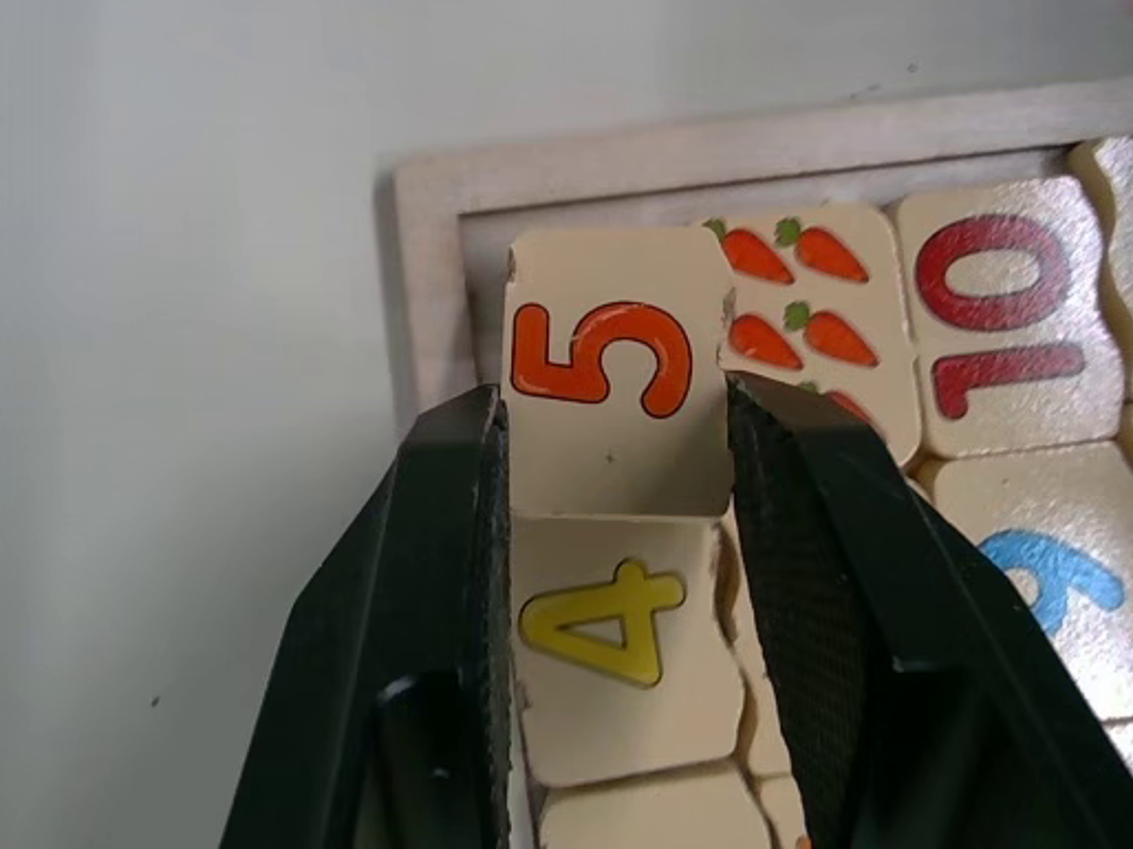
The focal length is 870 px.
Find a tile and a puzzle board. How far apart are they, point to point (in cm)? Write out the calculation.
Tile: pixel (1021, 362), depth ≈ 11.4 cm
Puzzle board: pixel (1006, 298), depth ≈ 11.4 cm
Offset across the image ≈ 0.9 cm
Depth offset = 11.4 − 11.4 = 0.0 cm
Straight-line distance = √(offset across the image² + depth offset²) = √(0.9² + 0.0²) = 0.9 cm
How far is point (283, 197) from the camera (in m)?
0.117
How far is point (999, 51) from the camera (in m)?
0.121
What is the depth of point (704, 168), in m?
0.117
